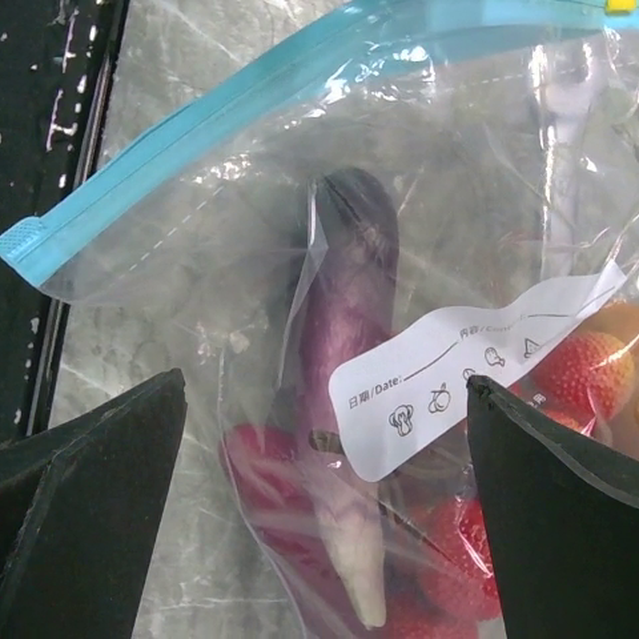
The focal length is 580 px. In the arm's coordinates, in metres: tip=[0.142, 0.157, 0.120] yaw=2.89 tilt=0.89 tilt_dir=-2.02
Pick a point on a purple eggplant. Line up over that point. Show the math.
Purple eggplant: at (344, 306)
Where the gripper would land: (272, 356)
Offset right in the image ~ 0.021 m
Offset up in the image ~ 0.022 m
Image right, in the arm's axes = (cos(yaw), sin(yaw)) = (cos(2.89), sin(2.89)) = (-0.969, 0.249)
Image up, in the arm's axes = (-sin(yaw), cos(yaw)) = (-0.249, -0.969)
Move = offset right * image right + offset up * image up = 0.021 * (-0.969, 0.249) + 0.022 * (-0.249, -0.969) = (-0.026, -0.016) m
Target = tip + move = (0.142, 0.157) + (-0.026, -0.016) = (0.116, 0.141) m
Length of the move = sqrt((-0.026)**2 + (-0.016)**2) = 0.031 m
Lined up already (within 0.02 m)? 0.031 >= 0.02, so no
